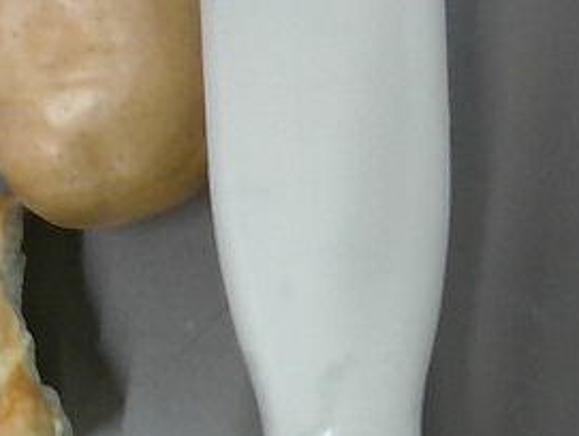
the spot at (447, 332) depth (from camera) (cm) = 23
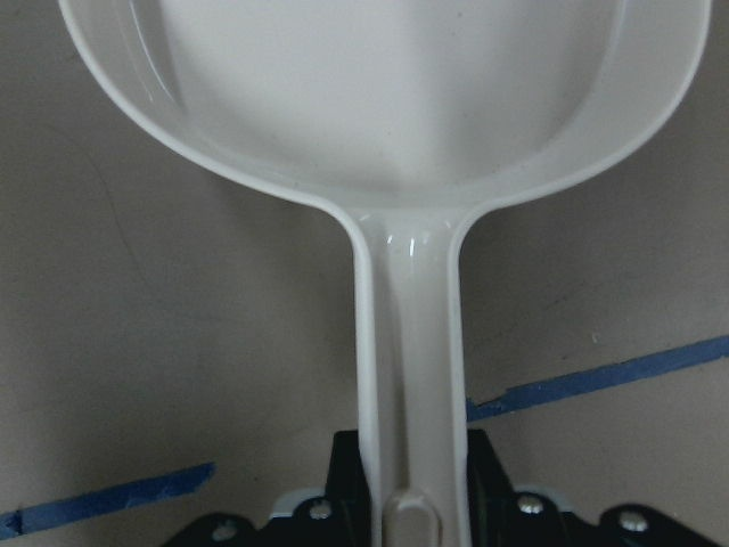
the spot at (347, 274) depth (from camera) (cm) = 22
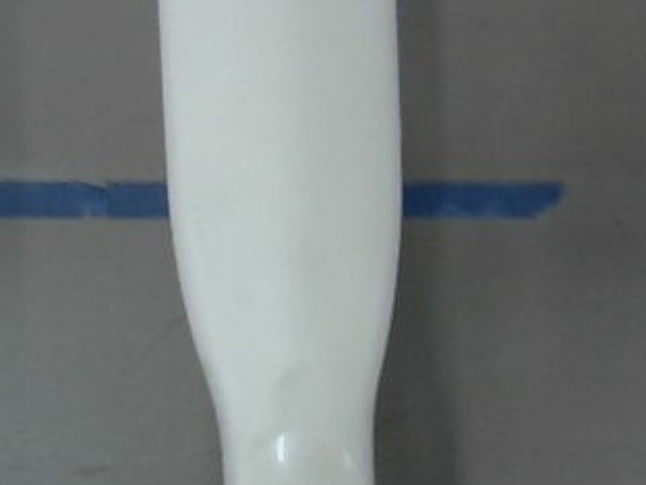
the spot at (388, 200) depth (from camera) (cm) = 16
